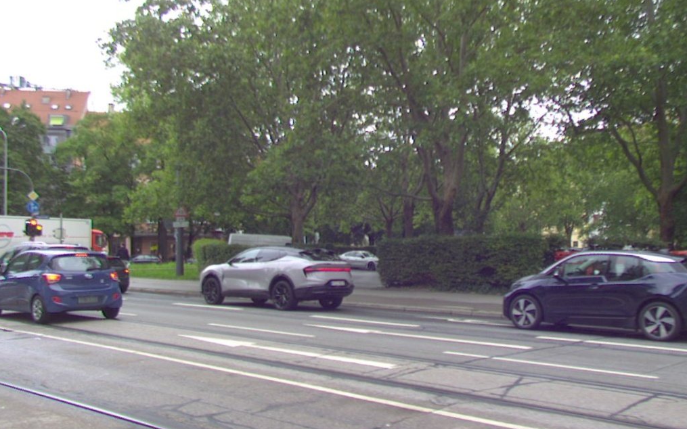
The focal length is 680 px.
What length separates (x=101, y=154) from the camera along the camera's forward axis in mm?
69600

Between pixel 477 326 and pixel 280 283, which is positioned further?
pixel 280 283

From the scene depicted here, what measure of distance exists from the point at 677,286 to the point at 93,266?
37.1ft

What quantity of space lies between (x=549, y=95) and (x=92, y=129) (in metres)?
62.6

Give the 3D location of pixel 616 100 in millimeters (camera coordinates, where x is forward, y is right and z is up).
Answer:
(20448, 8333, 3378)

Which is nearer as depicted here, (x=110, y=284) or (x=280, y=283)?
(x=110, y=284)

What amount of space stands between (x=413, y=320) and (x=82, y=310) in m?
7.00

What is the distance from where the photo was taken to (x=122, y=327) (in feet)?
42.2

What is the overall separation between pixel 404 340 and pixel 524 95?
873 cm

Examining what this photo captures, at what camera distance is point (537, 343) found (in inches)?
425

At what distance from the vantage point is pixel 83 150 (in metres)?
71.2

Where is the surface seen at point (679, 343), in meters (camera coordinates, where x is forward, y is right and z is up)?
(10.79, 5.49, -2.05)

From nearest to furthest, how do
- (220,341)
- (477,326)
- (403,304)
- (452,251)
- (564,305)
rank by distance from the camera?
(220,341), (564,305), (477,326), (403,304), (452,251)

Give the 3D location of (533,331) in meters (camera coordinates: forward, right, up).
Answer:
(12.66, 3.61, -2.17)

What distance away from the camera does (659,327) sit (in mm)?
11591

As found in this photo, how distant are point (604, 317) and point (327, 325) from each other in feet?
17.5

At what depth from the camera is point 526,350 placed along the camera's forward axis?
31.6 feet

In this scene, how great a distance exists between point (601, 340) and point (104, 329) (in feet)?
28.9

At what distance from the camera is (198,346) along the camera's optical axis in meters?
10.2

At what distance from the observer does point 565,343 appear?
10.9 metres

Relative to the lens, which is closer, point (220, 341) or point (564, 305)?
point (220, 341)

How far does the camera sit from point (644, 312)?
11.6 meters

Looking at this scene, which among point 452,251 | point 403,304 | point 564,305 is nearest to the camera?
point 564,305
